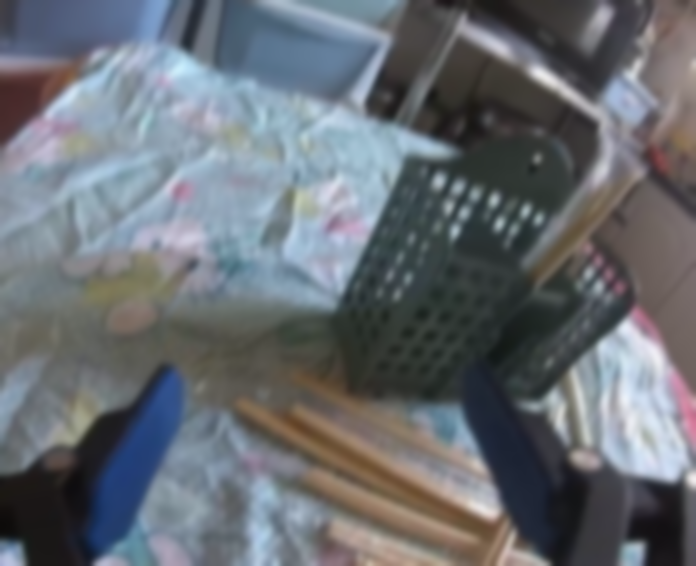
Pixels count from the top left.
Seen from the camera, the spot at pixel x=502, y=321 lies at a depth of 227 mm.
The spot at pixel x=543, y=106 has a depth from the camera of 1496 mm.
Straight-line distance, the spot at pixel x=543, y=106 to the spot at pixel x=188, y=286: 1666 mm.
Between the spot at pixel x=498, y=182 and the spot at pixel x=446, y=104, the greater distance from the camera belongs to the spot at pixel x=446, y=104.
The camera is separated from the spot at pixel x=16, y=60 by 437 mm.
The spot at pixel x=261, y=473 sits 187 mm from the camera.
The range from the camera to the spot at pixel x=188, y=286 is 247 mm.
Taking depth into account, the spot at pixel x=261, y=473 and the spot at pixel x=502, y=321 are 145 mm apart.
